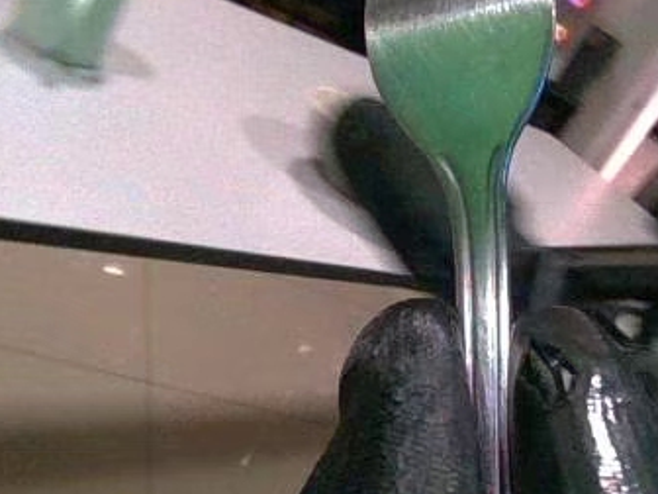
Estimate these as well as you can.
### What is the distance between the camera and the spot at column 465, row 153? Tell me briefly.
The spot at column 465, row 153 appears at a camera distance of 0.108 m.

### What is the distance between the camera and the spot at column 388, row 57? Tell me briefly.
The spot at column 388, row 57 appears at a camera distance of 0.114 m.

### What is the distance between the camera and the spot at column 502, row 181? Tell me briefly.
The spot at column 502, row 181 appears at a camera distance of 0.106 m.

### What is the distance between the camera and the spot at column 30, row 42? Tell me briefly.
The spot at column 30, row 42 appears at a camera distance of 0.618 m.

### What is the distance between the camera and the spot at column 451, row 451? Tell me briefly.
The spot at column 451, row 451 appears at a camera distance of 0.068 m.

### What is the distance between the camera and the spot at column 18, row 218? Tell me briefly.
The spot at column 18, row 218 appears at a camera distance of 0.445 m.

